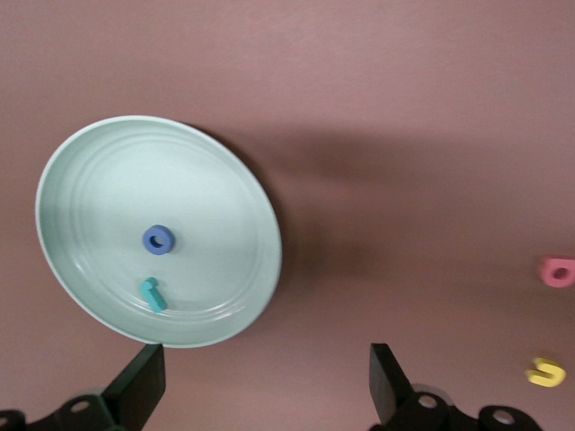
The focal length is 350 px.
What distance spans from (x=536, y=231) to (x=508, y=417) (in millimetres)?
220

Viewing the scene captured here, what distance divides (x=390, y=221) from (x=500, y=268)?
9.9cm

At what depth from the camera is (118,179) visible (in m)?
0.281

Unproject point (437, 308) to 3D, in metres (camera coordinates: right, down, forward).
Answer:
(0.126, 0.076, 0.297)

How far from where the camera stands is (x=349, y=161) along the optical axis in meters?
0.261

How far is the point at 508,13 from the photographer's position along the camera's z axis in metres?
0.218

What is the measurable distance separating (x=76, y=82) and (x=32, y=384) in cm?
33.3

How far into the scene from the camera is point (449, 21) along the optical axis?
0.223m

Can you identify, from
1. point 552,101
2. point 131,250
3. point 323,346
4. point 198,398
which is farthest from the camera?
point 198,398

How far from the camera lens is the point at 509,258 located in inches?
10.83

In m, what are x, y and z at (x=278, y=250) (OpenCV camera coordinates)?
(-0.009, 0.023, 0.262)

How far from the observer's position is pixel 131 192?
28.4cm

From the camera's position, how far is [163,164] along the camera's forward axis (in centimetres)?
27.2

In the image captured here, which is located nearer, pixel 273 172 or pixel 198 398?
pixel 273 172

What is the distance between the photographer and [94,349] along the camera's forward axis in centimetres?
35.3

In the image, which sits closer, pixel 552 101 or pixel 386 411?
pixel 386 411

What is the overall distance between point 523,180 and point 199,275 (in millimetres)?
266

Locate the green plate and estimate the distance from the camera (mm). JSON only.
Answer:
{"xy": [229, 171], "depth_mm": 265}
